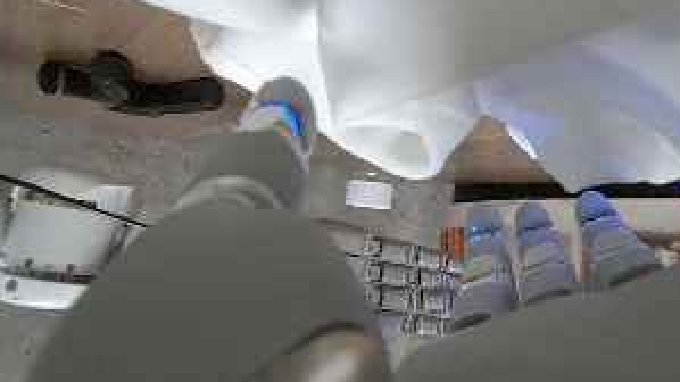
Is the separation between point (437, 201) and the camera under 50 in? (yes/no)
yes
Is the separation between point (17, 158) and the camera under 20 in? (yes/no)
no
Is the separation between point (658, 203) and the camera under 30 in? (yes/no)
yes
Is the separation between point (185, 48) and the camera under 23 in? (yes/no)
yes
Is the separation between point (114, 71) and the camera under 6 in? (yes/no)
no
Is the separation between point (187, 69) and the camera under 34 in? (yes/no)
yes
